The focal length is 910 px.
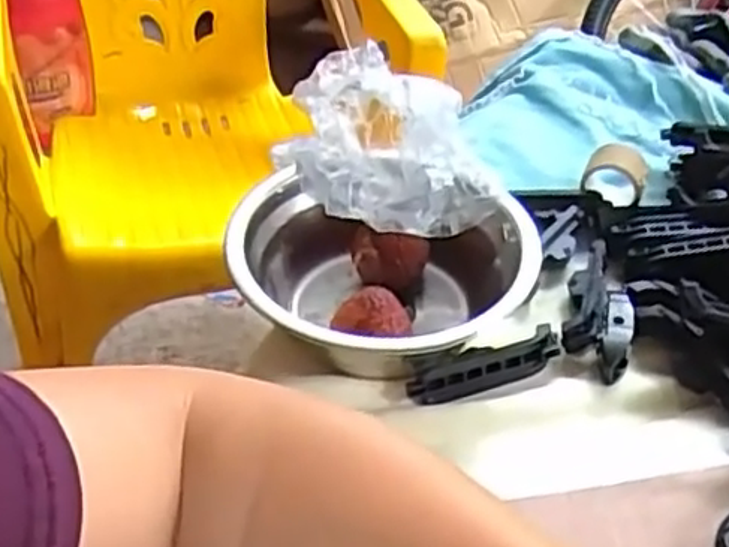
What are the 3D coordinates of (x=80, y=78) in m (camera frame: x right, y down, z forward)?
(-0.619, -0.427, 2.014)

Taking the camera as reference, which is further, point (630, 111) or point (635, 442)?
point (630, 111)

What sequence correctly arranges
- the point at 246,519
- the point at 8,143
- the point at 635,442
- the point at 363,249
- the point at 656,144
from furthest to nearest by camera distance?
the point at 8,143
the point at 656,144
the point at 363,249
the point at 635,442
the point at 246,519

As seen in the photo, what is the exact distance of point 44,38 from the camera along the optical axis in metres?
1.901

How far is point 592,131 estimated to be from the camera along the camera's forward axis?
1.876ft

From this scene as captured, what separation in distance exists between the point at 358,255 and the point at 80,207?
889mm

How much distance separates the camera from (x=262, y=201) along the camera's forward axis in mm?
432

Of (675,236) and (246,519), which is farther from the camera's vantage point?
(675,236)

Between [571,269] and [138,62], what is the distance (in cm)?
108.3

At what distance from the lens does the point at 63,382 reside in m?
0.307

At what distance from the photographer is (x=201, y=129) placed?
1414 millimetres

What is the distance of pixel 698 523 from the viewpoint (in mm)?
350

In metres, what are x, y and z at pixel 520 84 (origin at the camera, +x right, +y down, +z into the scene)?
(0.105, -0.127, 0.602)

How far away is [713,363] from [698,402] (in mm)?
19

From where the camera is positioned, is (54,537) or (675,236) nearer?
(54,537)

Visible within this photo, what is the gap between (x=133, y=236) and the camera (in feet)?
4.028

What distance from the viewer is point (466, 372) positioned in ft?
1.314

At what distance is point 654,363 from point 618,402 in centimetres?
3.4

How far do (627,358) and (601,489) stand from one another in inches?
3.14

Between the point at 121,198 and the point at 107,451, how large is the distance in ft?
3.307

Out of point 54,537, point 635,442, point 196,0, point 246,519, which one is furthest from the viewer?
point 196,0

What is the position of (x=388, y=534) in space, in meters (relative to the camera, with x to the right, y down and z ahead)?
(0.007, 0.075, 0.264)

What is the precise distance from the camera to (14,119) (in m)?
1.029
